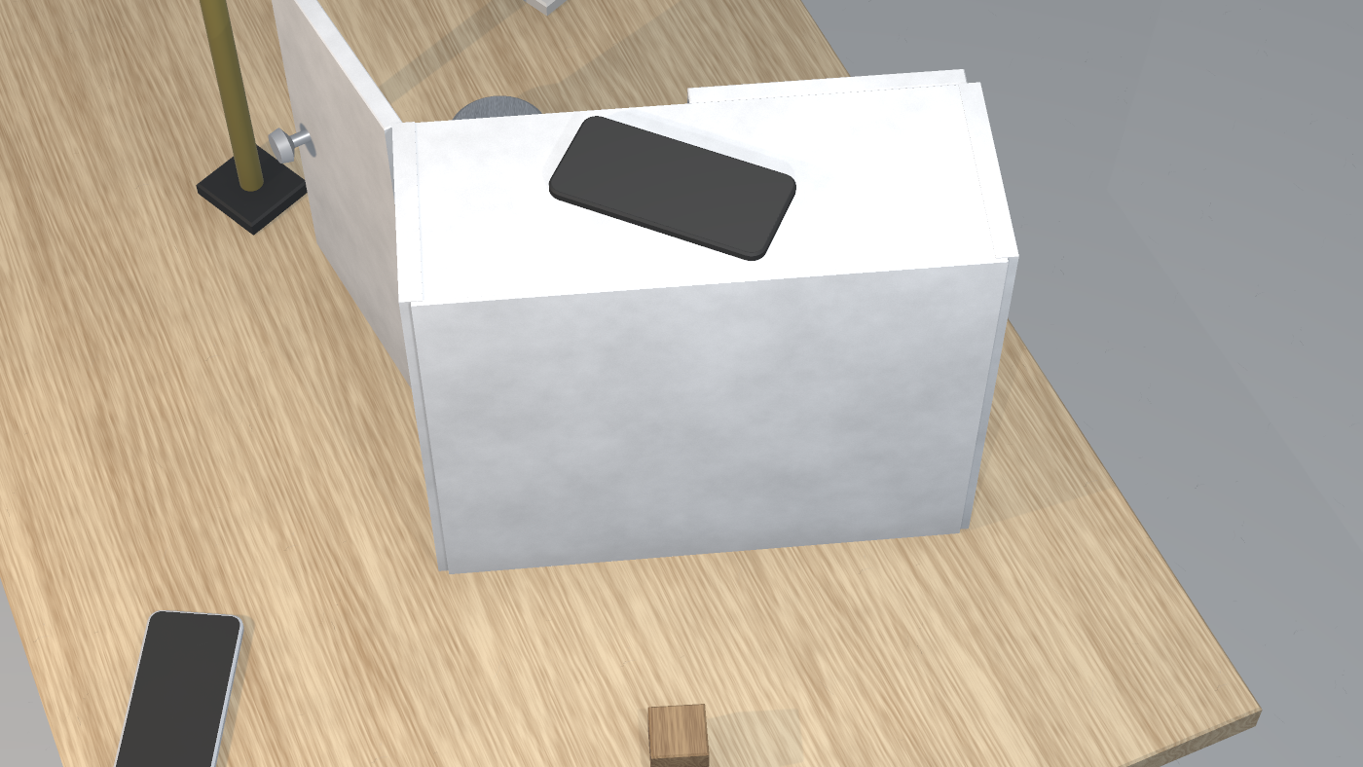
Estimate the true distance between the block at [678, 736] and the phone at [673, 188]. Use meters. 0.39
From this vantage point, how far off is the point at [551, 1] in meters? 2.18
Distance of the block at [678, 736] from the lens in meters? 1.74
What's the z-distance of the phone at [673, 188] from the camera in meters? 1.64
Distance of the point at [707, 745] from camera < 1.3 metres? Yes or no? no
